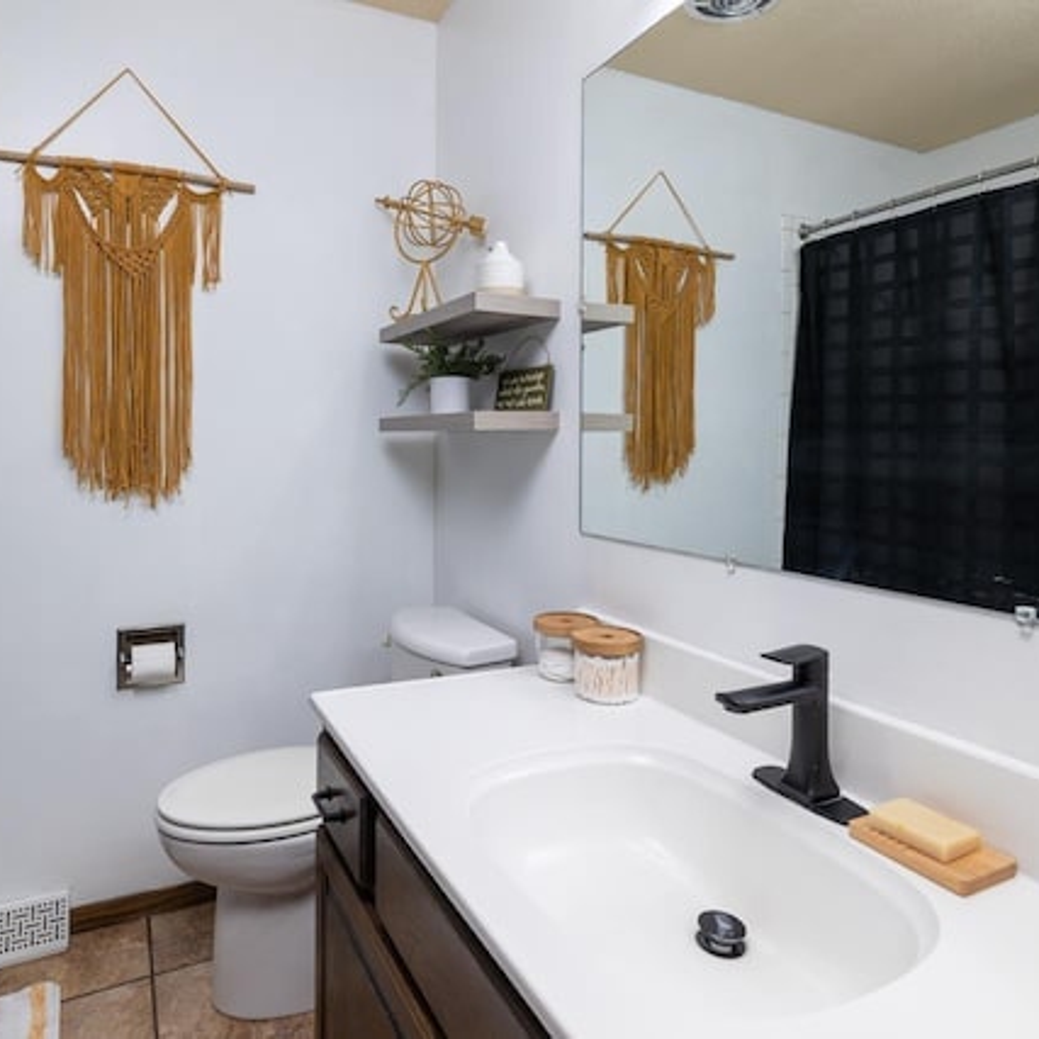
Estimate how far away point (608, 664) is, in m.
1.326
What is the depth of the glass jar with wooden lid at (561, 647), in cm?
143.2
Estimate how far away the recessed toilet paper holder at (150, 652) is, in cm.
200.6
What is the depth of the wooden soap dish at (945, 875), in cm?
78.5
